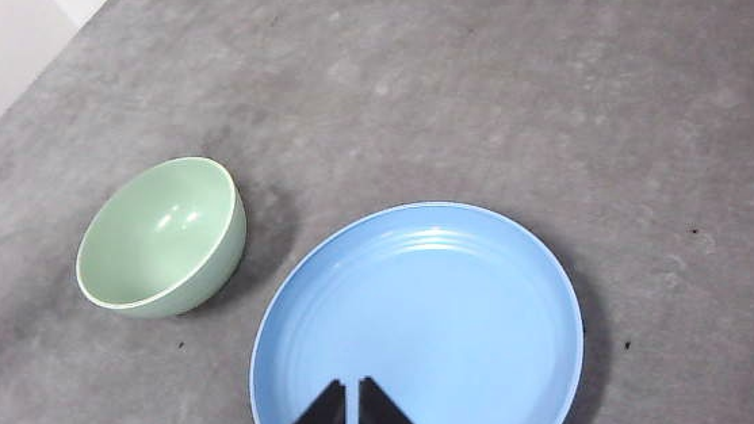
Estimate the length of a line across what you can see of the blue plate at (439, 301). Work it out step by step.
True size ~ 19.4 cm
Opposite edges: (251, 382), (581, 329)
Size in the image = sqrt((581 - 251)**2 + (382 - 329)**2) = 334 px
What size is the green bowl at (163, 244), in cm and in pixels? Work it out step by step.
True size ~ 13.5 cm
Opposite edges: (80, 284), (241, 203)
Size in the image = sqrt((241 - 80)**2 + (284 - 203)**2) = 180 px
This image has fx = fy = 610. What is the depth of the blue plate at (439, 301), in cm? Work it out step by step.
Distance = focal length * true size / size in the image = 610 * 19.4 / 334 = 35.4 cm
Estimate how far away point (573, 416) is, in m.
0.324
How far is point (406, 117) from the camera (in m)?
0.497
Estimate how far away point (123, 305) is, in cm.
41.9
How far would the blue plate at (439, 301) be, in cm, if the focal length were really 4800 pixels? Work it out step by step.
Distance = focal length * true size / size in the image = 4800 * 19.4 / 334 = 278.8 cm
